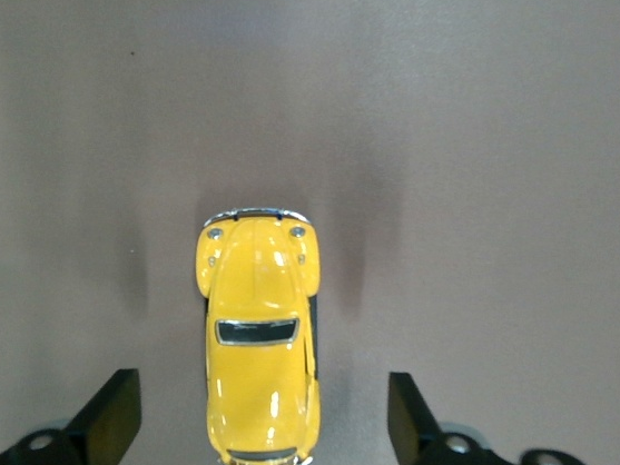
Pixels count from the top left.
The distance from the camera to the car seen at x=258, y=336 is 15.1cm.
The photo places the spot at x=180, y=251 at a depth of 17.5cm.
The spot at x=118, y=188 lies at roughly 16.9cm from the camera.
